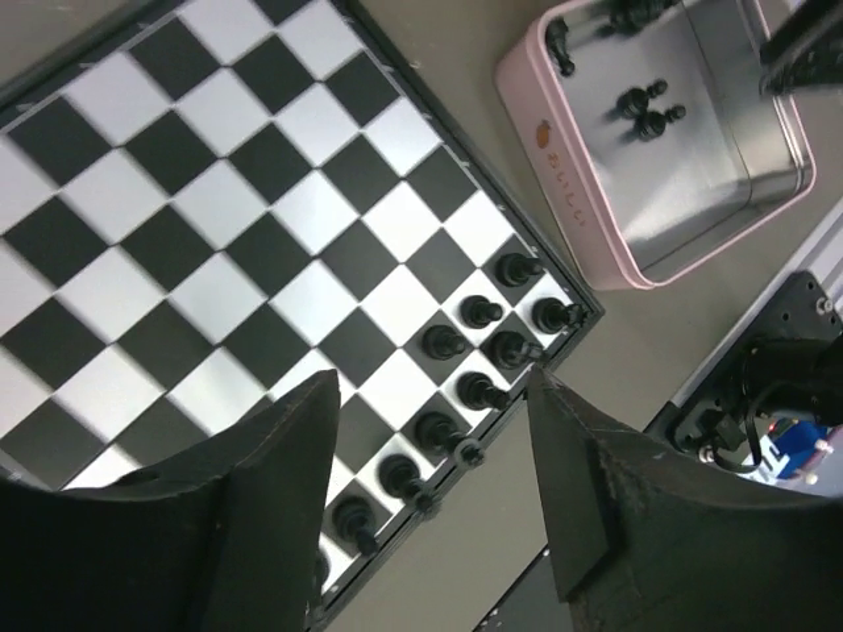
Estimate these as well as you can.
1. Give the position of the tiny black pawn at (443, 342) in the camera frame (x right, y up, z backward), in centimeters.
(0.9, -1.6, -30.6)
